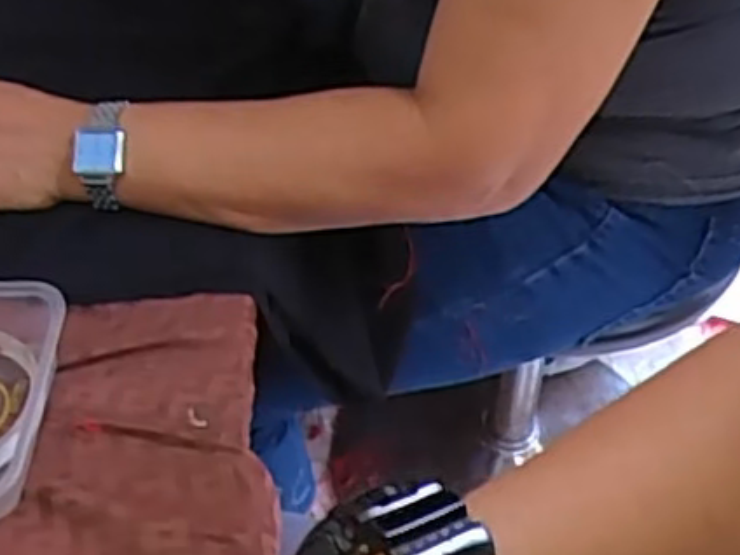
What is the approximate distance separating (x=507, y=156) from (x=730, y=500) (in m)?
0.260

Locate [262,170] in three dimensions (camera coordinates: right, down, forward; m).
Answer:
(-0.057, -0.057, 0.556)

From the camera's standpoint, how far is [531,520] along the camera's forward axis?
30.5 cm

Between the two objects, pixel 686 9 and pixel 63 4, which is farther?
pixel 63 4

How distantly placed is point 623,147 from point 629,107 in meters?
0.031

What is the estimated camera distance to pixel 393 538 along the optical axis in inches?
11.26

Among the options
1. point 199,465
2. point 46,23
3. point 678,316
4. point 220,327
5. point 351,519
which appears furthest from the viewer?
point 678,316

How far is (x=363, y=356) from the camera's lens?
0.692 m

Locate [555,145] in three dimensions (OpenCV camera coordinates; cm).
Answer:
(9.7, -6.9, 55.3)

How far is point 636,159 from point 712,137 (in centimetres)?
4.9

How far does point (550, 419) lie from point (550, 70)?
759 mm

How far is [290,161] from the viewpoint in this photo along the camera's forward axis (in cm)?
55.2

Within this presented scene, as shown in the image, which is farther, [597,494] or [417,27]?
[417,27]

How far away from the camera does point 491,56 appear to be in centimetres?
51.4

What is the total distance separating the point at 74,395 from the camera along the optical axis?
1.664 feet

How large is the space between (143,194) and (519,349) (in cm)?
29.4

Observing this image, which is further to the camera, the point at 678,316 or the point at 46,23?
the point at 678,316

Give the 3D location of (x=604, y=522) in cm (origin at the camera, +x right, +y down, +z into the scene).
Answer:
(6.7, 7.1, 31.0)

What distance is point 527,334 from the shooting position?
0.723 metres

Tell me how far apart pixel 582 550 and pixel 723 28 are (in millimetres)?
418

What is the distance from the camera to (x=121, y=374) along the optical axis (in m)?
0.516

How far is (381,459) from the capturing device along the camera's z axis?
1214mm

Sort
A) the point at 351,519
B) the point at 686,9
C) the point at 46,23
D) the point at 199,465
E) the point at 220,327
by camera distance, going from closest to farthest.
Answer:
the point at 351,519 → the point at 199,465 → the point at 220,327 → the point at 686,9 → the point at 46,23
